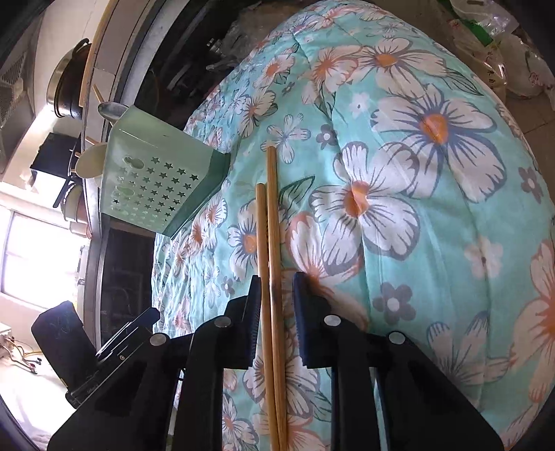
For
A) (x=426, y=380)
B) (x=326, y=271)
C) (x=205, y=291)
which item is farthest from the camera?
(x=205, y=291)

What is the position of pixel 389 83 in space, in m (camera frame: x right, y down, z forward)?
(0.061, -0.078, 0.082)

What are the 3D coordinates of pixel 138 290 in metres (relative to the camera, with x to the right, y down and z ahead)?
(-1.045, 0.464, 1.338)

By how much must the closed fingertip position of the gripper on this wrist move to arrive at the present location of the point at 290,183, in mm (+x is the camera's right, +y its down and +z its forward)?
(9, -67, 8)

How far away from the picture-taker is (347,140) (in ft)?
0.34

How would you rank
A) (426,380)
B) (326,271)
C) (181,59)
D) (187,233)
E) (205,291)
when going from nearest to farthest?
(426,380) → (326,271) → (205,291) → (187,233) → (181,59)

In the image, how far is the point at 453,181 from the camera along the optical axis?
2.39 inches

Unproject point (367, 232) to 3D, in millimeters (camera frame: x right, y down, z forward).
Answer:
(41, 1, 88)

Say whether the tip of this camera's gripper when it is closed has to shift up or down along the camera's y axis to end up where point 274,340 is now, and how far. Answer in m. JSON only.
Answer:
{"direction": "down", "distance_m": 0.030}

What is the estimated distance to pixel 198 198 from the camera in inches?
9.81

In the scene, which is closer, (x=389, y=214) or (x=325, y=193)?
(x=389, y=214)

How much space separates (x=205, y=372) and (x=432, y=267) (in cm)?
8.4

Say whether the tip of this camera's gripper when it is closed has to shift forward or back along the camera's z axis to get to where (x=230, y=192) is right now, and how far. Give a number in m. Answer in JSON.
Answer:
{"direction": "forward", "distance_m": 0.055}

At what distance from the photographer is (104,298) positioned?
99.5 centimetres

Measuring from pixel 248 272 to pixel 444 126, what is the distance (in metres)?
0.15

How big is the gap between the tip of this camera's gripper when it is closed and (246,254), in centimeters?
4.1

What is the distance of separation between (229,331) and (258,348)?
0.07m

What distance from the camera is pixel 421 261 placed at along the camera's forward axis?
0.216 ft

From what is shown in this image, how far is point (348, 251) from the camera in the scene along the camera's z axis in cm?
9.4

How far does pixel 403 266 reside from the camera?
7.1 cm

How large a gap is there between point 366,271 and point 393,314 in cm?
2.3

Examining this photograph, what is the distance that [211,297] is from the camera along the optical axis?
192mm

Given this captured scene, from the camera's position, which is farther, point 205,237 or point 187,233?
point 187,233

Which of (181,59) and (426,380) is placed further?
(181,59)

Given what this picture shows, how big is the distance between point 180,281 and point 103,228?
1.03 meters

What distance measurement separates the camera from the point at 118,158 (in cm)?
17.6

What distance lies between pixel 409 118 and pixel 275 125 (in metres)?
0.11
